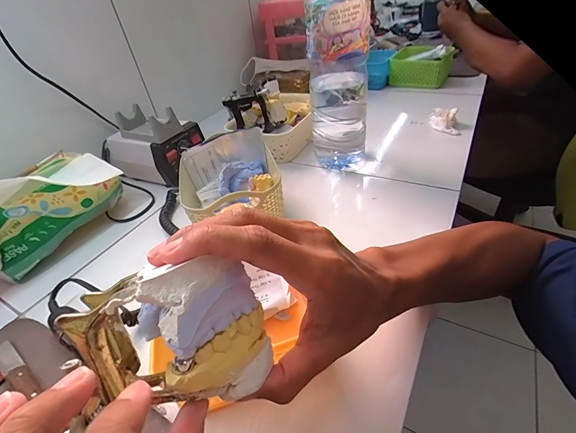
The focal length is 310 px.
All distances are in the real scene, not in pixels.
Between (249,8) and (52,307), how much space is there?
84.2 centimetres

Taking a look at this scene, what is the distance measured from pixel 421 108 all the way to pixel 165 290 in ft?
2.677

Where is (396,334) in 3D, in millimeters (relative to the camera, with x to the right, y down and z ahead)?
(93, 100, 260)

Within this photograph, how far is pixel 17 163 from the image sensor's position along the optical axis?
1.777 ft

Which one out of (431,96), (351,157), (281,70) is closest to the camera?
(351,157)

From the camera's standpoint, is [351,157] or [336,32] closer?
[336,32]

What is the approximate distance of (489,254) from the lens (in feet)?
0.910

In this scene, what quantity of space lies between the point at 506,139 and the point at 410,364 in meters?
0.999

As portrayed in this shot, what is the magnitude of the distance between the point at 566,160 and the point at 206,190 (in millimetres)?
931

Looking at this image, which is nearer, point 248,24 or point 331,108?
point 331,108

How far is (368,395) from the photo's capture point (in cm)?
24.5

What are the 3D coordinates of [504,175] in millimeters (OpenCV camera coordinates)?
(732, -137, 1035)

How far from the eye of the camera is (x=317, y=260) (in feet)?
0.517

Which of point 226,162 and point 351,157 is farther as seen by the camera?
point 351,157

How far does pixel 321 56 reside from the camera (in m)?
0.401

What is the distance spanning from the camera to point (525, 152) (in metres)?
0.994

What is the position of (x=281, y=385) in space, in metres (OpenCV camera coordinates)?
(-0.004, 0.091, 0.164)

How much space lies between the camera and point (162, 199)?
48.2 centimetres

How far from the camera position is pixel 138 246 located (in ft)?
1.350

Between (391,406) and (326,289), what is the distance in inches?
5.87

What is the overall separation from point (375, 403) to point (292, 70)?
0.795 metres

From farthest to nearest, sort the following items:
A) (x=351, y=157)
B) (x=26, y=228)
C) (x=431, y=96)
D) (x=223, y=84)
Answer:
(x=223, y=84)
(x=431, y=96)
(x=351, y=157)
(x=26, y=228)

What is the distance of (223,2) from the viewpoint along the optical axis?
835 millimetres
